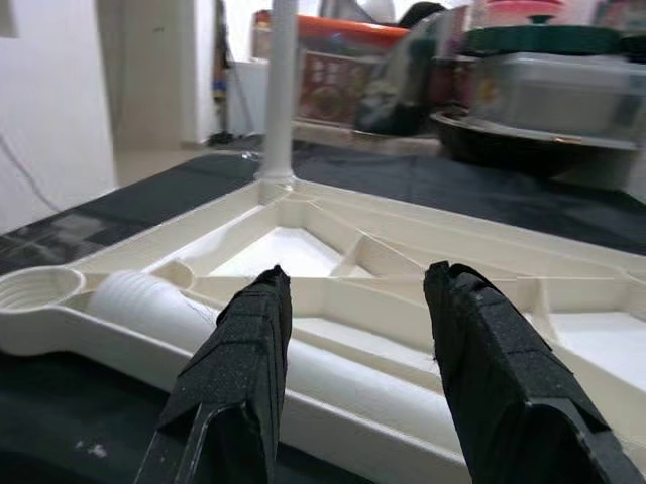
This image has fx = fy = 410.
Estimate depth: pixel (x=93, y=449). Around 20.5 centimetres.
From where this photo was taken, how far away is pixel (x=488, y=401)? Close to 7.0 centimetres.
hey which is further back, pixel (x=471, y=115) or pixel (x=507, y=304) Pixel (x=471, y=115), it's more distant.
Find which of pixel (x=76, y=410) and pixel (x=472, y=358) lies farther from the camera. Pixel (x=76, y=410) is the more distant one.
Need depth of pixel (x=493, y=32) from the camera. I'd estimate 88.7 centimetres.
